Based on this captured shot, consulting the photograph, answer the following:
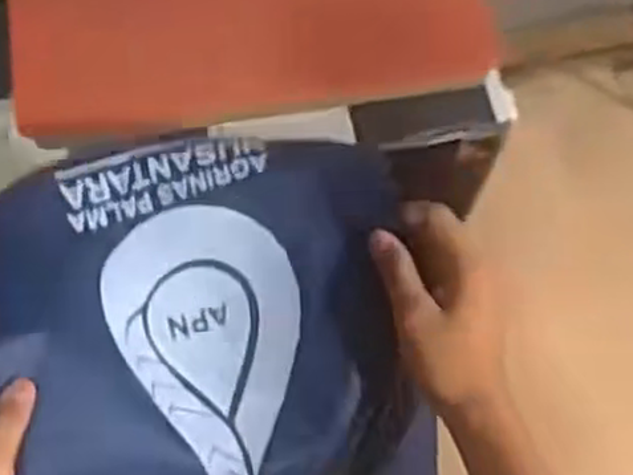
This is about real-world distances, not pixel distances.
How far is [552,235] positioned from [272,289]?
1.466m

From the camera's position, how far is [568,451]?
188.2 centimetres

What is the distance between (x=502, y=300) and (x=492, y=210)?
0.643ft

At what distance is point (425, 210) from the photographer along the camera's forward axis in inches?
22.10

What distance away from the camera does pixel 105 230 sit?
60.1 cm

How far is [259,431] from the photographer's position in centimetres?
56.7

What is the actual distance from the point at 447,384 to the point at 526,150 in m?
1.546

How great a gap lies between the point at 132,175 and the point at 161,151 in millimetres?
25

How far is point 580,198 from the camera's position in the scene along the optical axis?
75.65 inches

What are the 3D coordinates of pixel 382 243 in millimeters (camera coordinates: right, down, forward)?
(40, 4, 562)

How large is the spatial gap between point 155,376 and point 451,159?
1.611 ft

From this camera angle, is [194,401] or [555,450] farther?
[555,450]

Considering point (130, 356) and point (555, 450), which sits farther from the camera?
point (555, 450)

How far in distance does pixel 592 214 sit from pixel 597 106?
22.0cm

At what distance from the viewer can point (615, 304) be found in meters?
1.867

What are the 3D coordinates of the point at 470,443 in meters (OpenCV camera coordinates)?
(0.087, 0.117, 0.521)

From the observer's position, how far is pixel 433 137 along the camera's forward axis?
91.3 cm

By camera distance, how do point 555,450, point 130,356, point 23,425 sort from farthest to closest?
point 555,450 > point 130,356 > point 23,425

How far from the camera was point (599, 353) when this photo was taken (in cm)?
187.6

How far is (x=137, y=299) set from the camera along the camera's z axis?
1.917 ft

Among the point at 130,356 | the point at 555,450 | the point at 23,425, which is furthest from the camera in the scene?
the point at 555,450

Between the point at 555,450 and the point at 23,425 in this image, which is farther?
the point at 555,450

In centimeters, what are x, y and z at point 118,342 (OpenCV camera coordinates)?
(-12.1, 6.5, 55.4)
